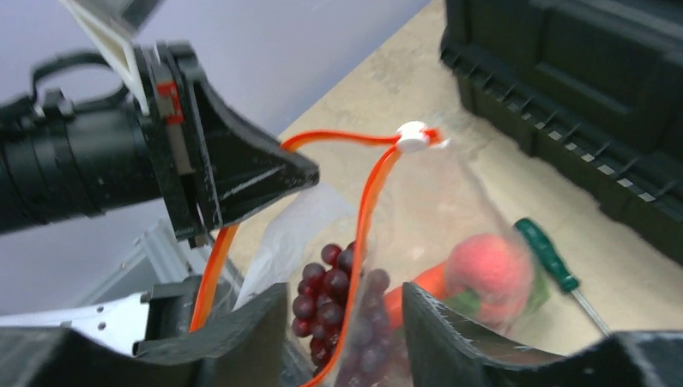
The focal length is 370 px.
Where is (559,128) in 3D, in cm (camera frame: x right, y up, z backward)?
(20.5, 6.1, -34.5)

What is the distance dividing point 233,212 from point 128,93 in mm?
88

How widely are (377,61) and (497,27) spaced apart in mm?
328

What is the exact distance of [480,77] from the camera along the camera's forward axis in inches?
16.38

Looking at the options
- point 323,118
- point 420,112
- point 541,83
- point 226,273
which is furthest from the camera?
point 323,118

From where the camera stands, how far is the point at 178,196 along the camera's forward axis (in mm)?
194

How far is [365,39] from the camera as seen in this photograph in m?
0.699

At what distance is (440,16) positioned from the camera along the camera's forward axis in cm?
68.6

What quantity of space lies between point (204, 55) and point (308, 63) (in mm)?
181

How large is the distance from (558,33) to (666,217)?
0.170 metres

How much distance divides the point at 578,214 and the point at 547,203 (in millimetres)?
34

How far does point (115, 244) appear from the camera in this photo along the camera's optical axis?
60.0 centimetres

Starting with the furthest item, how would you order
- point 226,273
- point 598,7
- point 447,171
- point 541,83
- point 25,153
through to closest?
point 226,273
point 541,83
point 598,7
point 447,171
point 25,153

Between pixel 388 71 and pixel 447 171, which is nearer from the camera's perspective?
pixel 447 171

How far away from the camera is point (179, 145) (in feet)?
0.607

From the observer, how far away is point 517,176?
17.94 inches

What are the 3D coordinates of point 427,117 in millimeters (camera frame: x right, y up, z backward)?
(130, 115, -560)

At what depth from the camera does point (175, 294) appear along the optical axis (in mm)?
350

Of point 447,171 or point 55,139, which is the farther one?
point 447,171

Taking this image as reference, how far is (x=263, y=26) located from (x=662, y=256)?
576mm

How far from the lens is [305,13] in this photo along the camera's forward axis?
59.8 centimetres

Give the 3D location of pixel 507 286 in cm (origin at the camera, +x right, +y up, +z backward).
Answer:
(12.9, -7.2, -28.4)

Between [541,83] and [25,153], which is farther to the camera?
[541,83]
